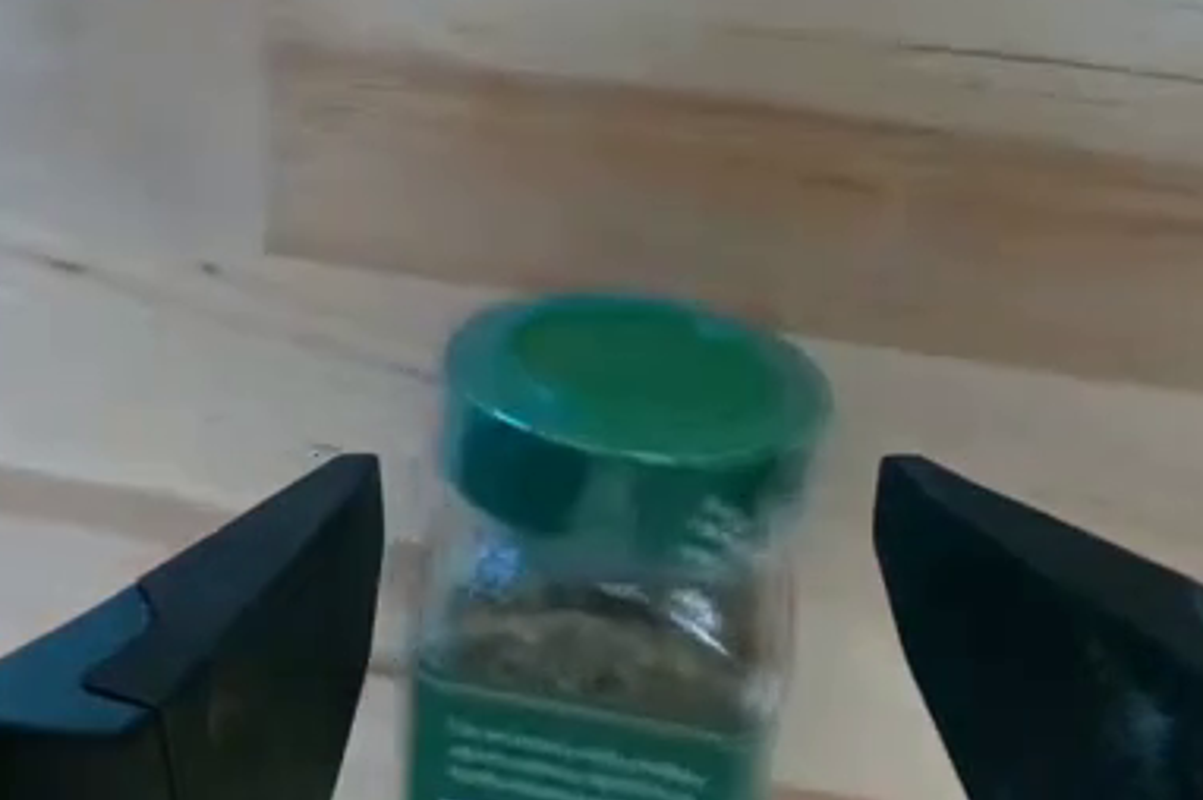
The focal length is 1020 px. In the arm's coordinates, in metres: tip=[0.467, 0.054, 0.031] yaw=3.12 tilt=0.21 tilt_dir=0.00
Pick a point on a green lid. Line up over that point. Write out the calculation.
Green lid: at (634, 395)
Spot straight below the gripper: (637, 494)
Error right in the image ≈ -0.002 m
Error up in the image ≈ 0.007 m
Image right, in the arm's axes = (cos(yaw), sin(yaw)) = (cos(3.12), sin(3.12)) = (-1.000, 0.022)
Image up, in the arm's axes = (-sin(yaw), cos(yaw)) = (-0.022, -1.000)
Move = error right * image right + error up * image up = -0.002 * (-1.000, 0.022) + 0.007 * (-0.022, -1.000) = (0.002, -0.007) m
Target = tip + move = (0.467, 0.054) + (0.002, -0.007) = (0.469, 0.047) m
Distance to move = sqrt(0.002^2 + (-0.007)^2) = 0.007 m
Already lined up (within 0.02 m)? 0.007 < 0.02, so yes
